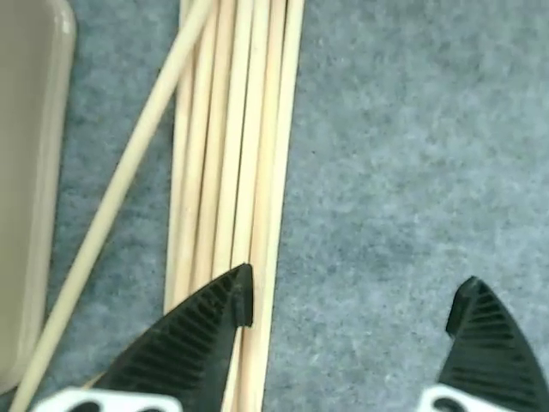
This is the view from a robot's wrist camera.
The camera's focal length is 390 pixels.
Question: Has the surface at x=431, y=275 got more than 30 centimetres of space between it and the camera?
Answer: No.

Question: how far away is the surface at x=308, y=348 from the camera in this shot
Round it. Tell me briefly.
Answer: That's 14 centimetres.

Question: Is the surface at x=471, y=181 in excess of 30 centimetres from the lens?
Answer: No.

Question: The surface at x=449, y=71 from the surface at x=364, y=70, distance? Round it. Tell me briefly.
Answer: approx 3 centimetres

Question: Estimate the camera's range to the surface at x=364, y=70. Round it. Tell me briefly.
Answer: It's roughly 14 centimetres from the lens.

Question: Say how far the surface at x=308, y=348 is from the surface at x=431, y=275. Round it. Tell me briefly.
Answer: Straight line: 5 centimetres.

